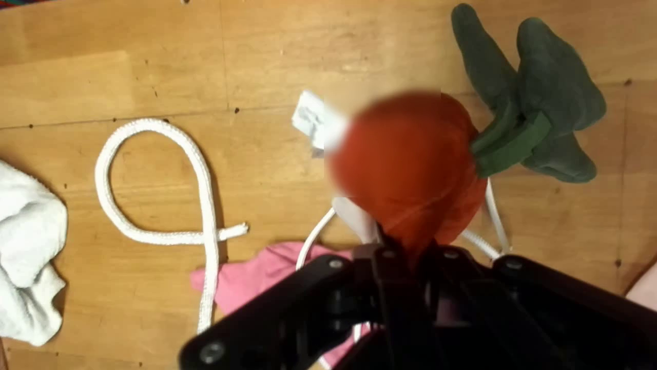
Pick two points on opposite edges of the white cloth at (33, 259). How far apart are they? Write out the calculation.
Physical size ≈ 23.2 cm
Opposite edges: (33, 177), (33, 345)
Size in the image = 345 - 177 = 168 px
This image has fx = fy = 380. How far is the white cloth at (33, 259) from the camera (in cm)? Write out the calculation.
Distance = focal length · physical size / size in the image = 380 · 23.2 / 168 = 52.5 cm
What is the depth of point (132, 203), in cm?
45.8
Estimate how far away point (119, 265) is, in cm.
47.5
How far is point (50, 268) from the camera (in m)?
0.502
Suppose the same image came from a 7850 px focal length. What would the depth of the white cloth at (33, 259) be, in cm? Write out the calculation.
Distance = focal length · physical size / size in the image = 7850 · 23.2 / 168 = 1084.0 cm
